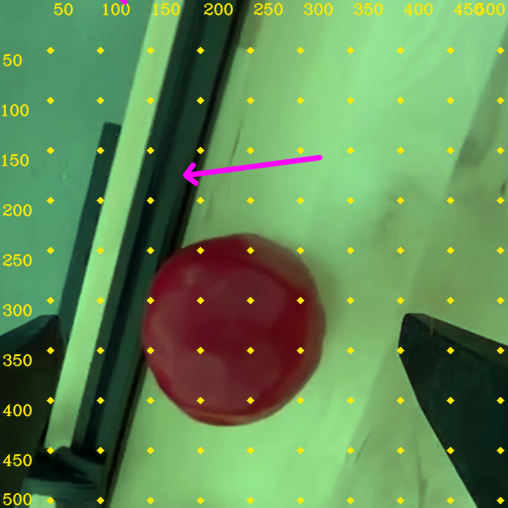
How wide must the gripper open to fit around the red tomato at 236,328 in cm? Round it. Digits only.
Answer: 6
